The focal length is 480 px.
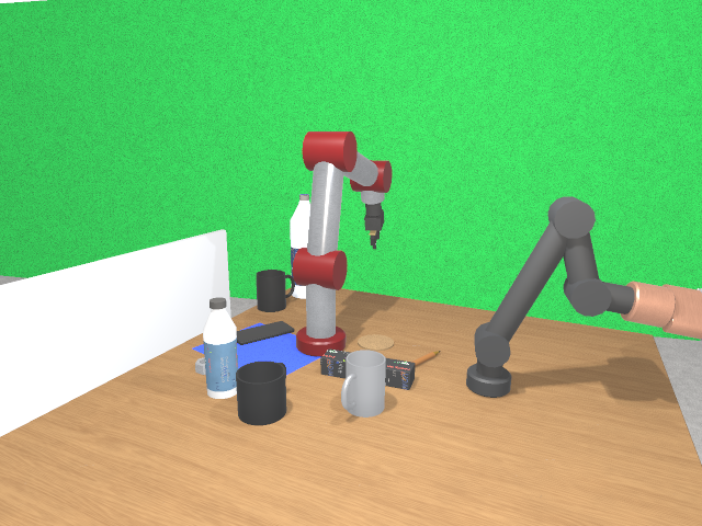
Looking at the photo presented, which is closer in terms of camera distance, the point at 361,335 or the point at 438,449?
the point at 438,449

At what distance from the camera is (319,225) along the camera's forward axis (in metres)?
1.044

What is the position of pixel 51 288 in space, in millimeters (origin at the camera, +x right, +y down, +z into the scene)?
(-722, 62, 1159)

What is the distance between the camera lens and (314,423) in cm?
82.7

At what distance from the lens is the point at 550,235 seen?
0.840 metres

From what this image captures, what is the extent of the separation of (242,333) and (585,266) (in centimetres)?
77.3

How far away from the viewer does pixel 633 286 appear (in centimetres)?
83.2

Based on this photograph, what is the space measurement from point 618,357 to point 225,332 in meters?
0.864

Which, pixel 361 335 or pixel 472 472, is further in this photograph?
pixel 361 335

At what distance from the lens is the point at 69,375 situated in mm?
1230

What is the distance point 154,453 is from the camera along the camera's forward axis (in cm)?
74.6

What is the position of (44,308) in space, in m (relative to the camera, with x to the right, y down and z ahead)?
(-0.732, 0.109, 1.149)

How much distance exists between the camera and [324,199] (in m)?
1.042

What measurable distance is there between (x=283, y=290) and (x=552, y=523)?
2.962ft

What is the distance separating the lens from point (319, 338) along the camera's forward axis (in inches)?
42.87

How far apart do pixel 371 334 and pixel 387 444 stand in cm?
43.4

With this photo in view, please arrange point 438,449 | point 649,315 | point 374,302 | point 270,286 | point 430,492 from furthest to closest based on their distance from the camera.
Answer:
point 374,302
point 270,286
point 649,315
point 438,449
point 430,492

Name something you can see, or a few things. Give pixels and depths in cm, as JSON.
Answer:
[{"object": "mug", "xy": [272, 290], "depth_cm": 133.4}, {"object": "coaster", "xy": [375, 342], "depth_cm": 114.8}, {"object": "bottle", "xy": [221, 351], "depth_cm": 87.8}]
